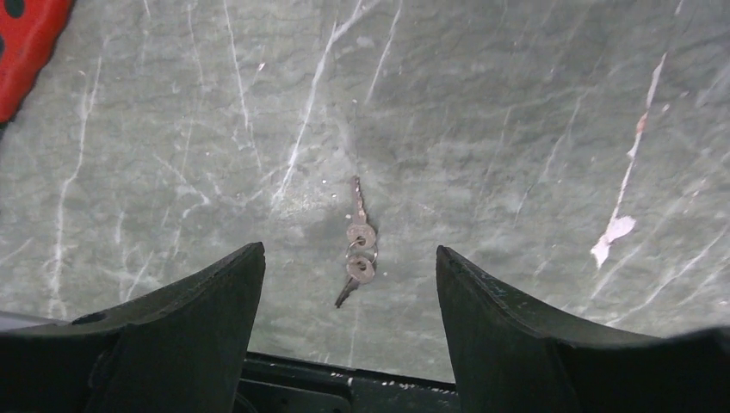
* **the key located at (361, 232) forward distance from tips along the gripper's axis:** 0.05 meters
